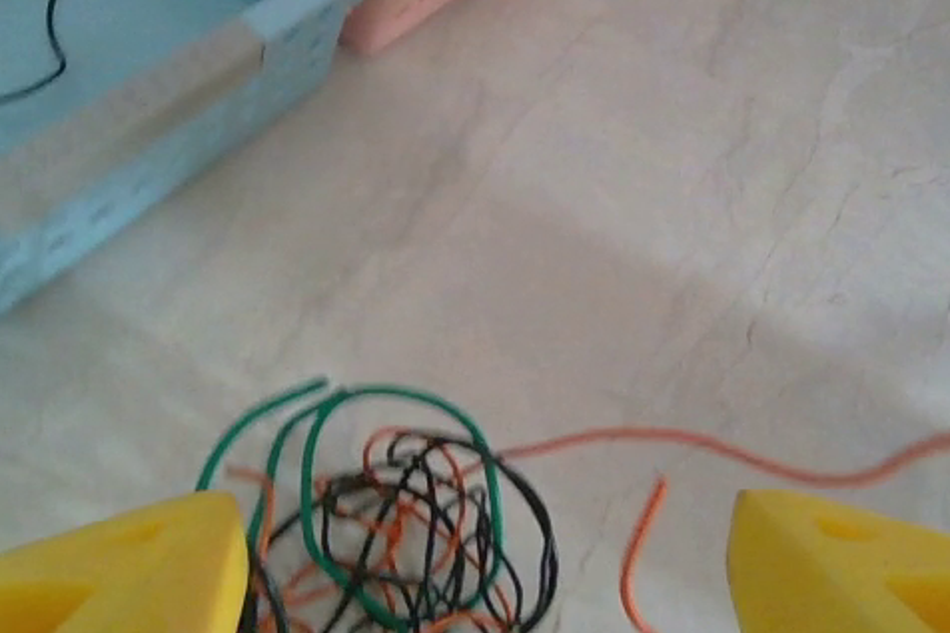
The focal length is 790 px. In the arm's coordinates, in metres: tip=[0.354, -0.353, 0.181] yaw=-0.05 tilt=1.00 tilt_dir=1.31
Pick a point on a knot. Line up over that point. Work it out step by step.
Knot: pixel (382, 556)
Where the gripper would land: (315, 618)
Error right in the picture ≈ 0.018 m
Error up in the picture ≈ 0.018 m
Picture right, in the arm's axes = (cos(yaw), sin(yaw)) = (cos(-0.05), sin(-0.05)) = (0.999, -0.050)
Picture up, in the arm's axes = (-sin(yaw), cos(yaw)) = (0.050, 0.999)
Move = error right · picture right + error up · picture up = 0.018 · (0.999, -0.050) + 0.018 · (0.050, 0.999) = (0.019, 0.017) m
Goal = tip + move = (0.354, -0.353) + (0.019, 0.017) = (0.373, -0.336) m
Distance to move = √(0.019² + 0.017²) = 0.025 m
Lined up before moving (within 0.02 m)? 0.025 ≥ 0.02, so no
